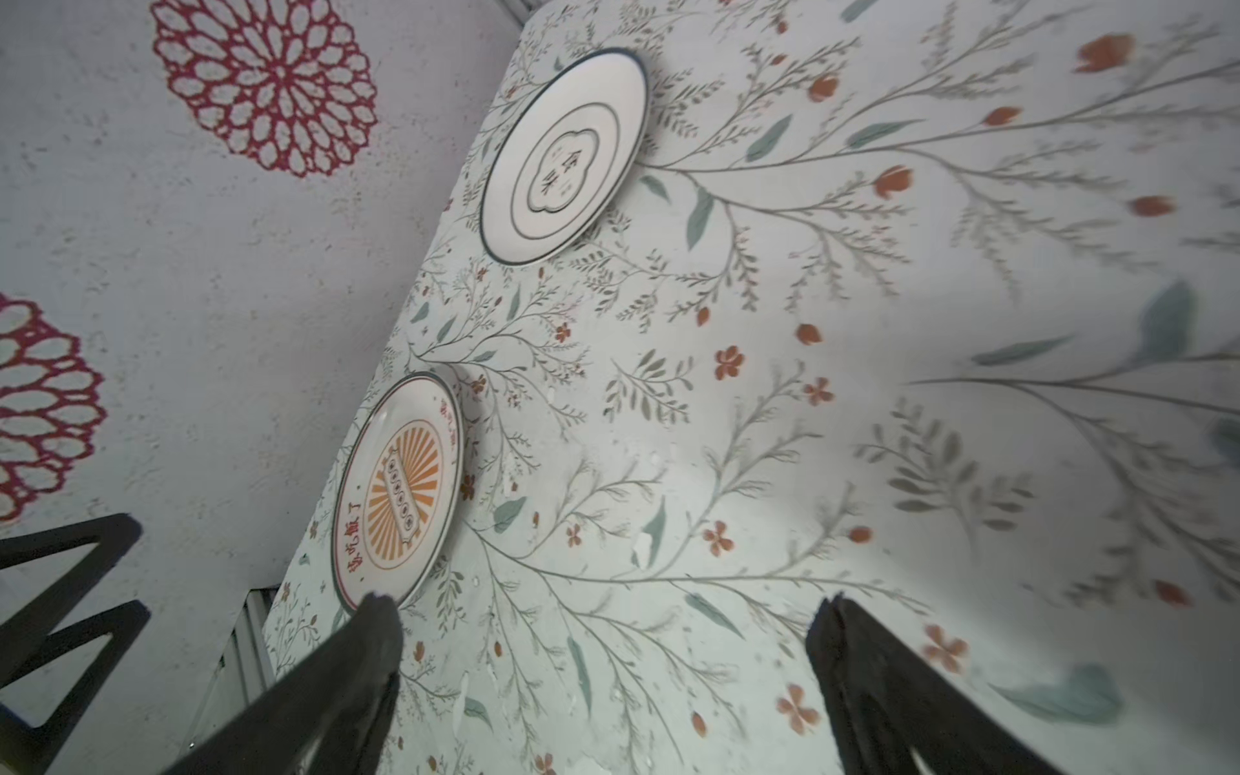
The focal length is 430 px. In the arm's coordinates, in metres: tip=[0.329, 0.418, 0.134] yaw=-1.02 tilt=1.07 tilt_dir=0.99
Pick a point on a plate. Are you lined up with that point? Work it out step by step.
Plate: at (566, 154)
Going straight down, the gripper lands at: (784, 620)
Gap right in the picture ~ -0.119 m
Gap up in the picture ~ 0.317 m
Picture right, in the arm's axes = (cos(yaw), sin(yaw)) = (cos(-1.02), sin(-1.02)) = (0.523, -0.852)
Picture up, in the arm's axes = (-sin(yaw), cos(yaw)) = (0.852, 0.523)
Move = gap right * picture right + gap up * picture up = -0.119 * (0.523, -0.852) + 0.317 * (0.852, 0.523) = (0.208, 0.267) m
New position = tip + move = (0.329, 0.418) + (0.208, 0.267) = (0.537, 0.685) m
Distance to move = sqrt(0.208**2 + 0.267**2) = 0.338 m
Lined up (within 0.02 m)? 0.338 >= 0.02, so no
